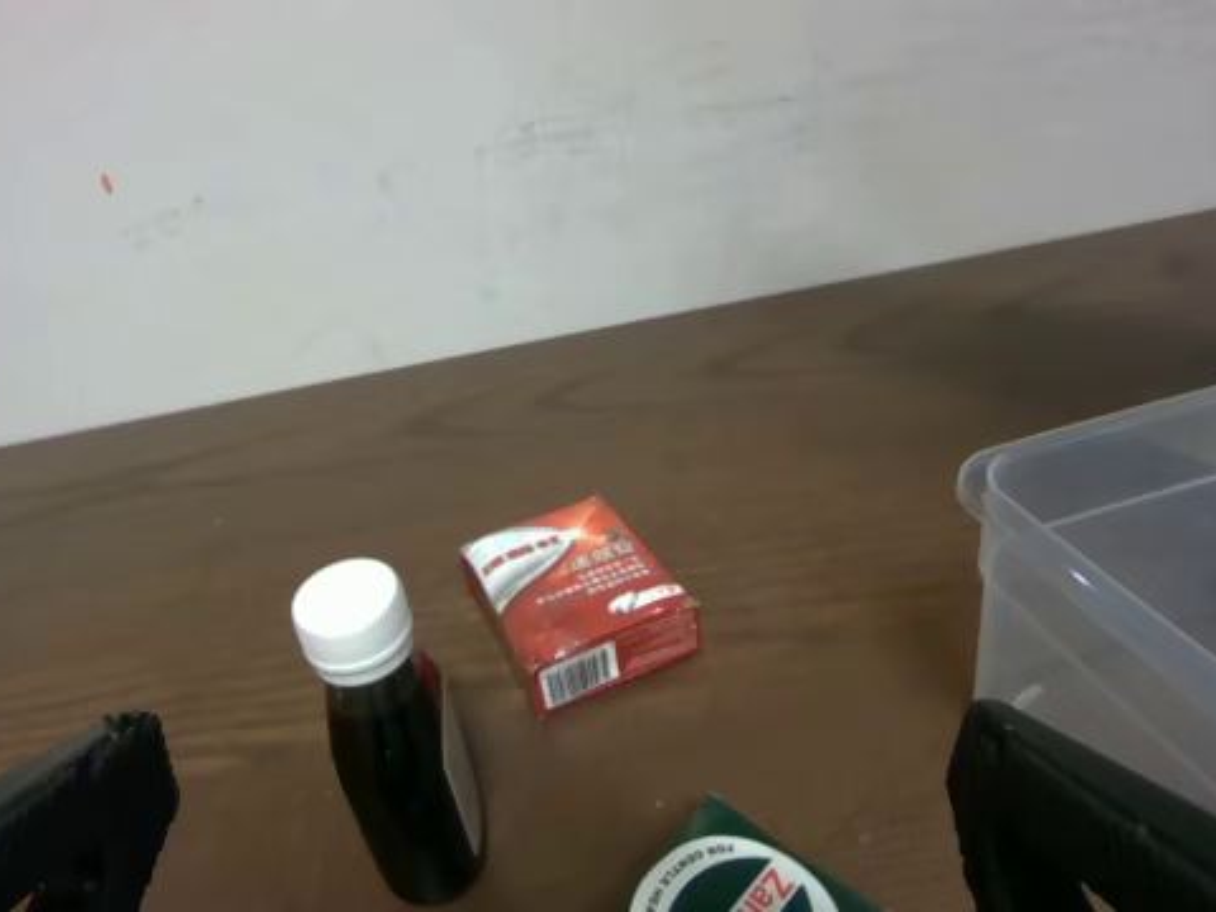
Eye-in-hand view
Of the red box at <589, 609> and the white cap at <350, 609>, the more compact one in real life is the white cap.
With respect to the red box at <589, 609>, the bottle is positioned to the left in the frame.
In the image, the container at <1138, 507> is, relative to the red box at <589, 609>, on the right.
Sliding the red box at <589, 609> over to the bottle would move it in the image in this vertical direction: down.
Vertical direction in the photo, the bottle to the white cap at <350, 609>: up.
